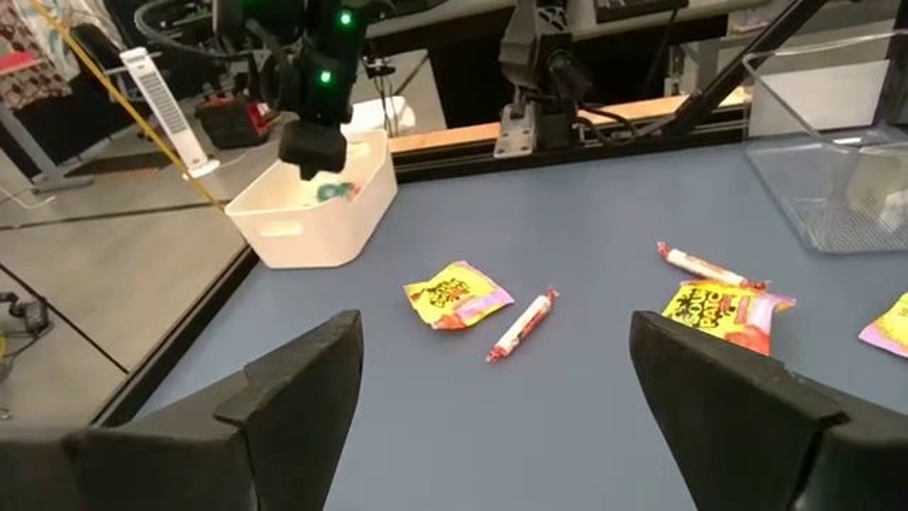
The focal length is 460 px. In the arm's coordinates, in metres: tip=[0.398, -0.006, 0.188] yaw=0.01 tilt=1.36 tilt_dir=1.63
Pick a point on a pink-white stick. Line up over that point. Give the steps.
Pink-white stick: pixel (522, 325)
Where the gripper would land: below the picture
Gap right in the picture: about 0.005 m
Gap up in the picture: about 0.197 m
Picture right, in the arm's axes = (cos(yaw), sin(yaw)) = (cos(0.01), sin(0.01)) = (1.000, 0.010)
Picture up, in the arm's axes = (-sin(yaw), cos(yaw)) = (-0.010, 1.000)
Move = gap right * picture right + gap up * picture up = 0.005 * (1.000, 0.010) + 0.197 * (-0.010, 1.000) = (0.003, 0.197) m
New position = tip + move = (0.398, -0.006) + (0.003, 0.197) = (0.401, 0.191) m
Distance to move = sqrt(0.003^2 + 0.197^2) = 0.197 m
Lined up before moving (within 0.02 m)? 0.197 >= 0.02, so no
